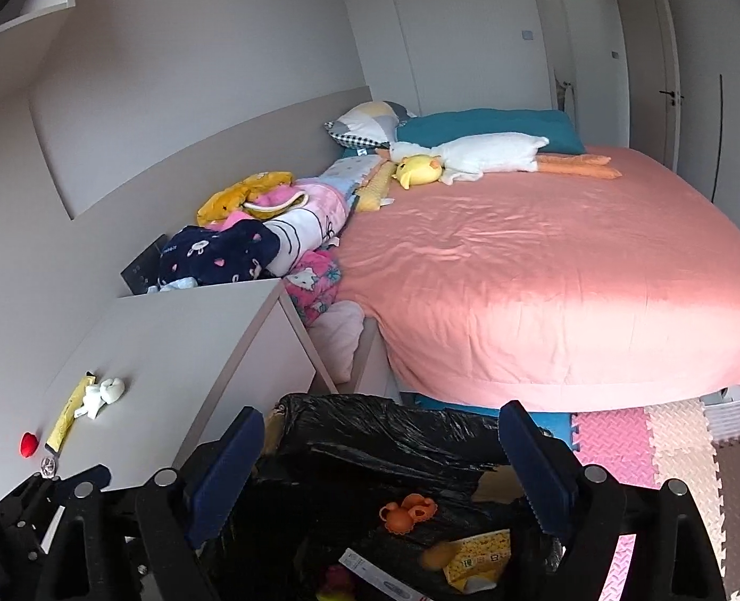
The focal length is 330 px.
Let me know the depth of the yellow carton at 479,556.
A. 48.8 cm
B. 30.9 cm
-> B.
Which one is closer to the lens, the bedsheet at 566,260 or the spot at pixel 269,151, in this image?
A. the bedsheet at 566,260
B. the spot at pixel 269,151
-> A.
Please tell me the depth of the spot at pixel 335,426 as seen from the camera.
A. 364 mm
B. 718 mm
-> A.
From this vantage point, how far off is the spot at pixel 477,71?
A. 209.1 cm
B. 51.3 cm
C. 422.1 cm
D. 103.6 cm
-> A.
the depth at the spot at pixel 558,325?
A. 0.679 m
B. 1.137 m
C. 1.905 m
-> A.
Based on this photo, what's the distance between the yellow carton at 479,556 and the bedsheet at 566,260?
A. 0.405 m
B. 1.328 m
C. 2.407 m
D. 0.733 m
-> D.
